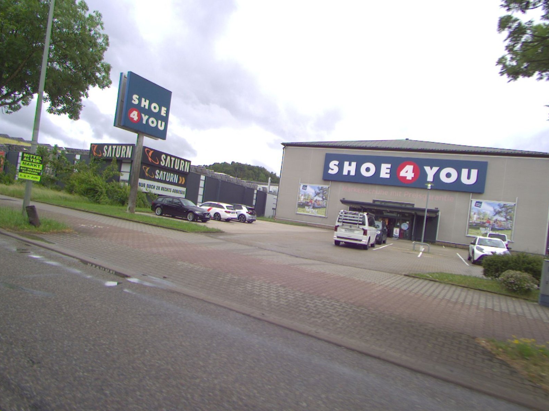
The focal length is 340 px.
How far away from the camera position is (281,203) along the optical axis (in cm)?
4555

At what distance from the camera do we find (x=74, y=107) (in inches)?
710

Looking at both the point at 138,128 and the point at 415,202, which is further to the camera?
the point at 415,202

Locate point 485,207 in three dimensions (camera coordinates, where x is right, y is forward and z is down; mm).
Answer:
(22272, 35138, 213)

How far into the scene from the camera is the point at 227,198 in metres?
51.9

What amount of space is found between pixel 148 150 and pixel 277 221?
15936 mm

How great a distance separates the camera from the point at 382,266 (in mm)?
11952

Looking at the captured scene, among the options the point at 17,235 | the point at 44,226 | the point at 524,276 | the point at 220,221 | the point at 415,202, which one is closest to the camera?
the point at 524,276

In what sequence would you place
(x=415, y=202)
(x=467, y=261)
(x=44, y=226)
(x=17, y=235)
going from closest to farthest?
1. (x=17, y=235)
2. (x=44, y=226)
3. (x=467, y=261)
4. (x=415, y=202)

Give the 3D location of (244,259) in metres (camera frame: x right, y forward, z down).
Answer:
(-0.89, 9.92, 1.53)

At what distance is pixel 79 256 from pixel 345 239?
13111 millimetres

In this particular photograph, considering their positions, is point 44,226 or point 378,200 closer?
point 44,226

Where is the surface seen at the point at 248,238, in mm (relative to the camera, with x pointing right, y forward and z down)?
(-1235, 16278, 1553)

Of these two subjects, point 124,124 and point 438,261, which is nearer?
point 438,261

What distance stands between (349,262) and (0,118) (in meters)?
14.4

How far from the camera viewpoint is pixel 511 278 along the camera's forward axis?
914 cm

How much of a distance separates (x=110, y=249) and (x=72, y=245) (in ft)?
3.61

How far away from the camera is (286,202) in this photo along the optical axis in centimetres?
4523

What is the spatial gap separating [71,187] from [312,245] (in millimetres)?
23249

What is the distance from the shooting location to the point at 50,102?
697 inches

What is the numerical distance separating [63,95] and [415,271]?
1751cm

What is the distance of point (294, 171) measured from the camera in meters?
45.1

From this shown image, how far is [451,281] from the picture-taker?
32.3 feet
